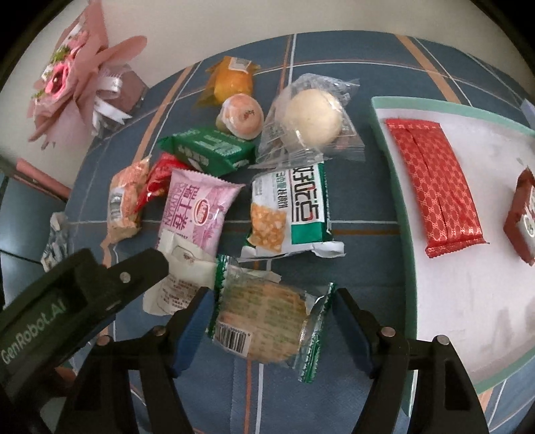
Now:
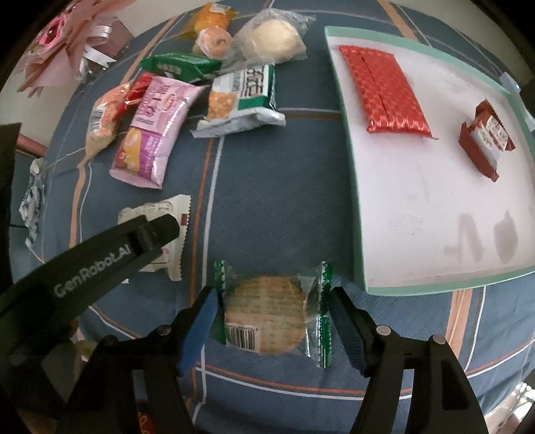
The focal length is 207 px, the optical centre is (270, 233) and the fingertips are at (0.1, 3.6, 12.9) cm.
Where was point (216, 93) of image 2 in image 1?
[259, 208]
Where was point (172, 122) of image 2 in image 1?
[210, 238]
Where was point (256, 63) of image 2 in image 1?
[302, 160]
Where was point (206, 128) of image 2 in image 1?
[254, 257]
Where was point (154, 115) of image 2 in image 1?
[187, 227]
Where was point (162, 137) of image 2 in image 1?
[201, 260]
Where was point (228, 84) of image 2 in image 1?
[273, 195]
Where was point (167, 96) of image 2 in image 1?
[198, 203]
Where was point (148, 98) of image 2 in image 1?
[174, 204]
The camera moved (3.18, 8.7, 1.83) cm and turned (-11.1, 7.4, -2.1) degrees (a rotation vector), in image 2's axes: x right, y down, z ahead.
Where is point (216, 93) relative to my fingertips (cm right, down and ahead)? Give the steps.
Match in image 1: (259, 208)
Lens distortion: too large to triangulate
Depth: about 14.7 cm
Right of the camera: about -4.8 cm
Down from the camera: about -12.3 cm
From the fingertips = (right, down, depth) - fingertips = (-4.8, -12.3, 14.7) - (0.1, 3.6, 12.9) = (-4.9, -15.9, 1.8) cm
Between the fingers? no
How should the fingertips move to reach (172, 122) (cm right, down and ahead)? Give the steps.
Match in image 1: (210, 238)
Lens distortion: too large to triangulate
Depth: about 14.7 cm
Right of the camera: about -8.6 cm
Down from the camera: about -9.7 cm
From the fingertips = (right, down, depth) - fingertips = (-8.6, -9.7, 14.7) - (0.1, 3.6, 12.9) = (-8.7, -13.3, 1.8) cm
Between the fingers? no
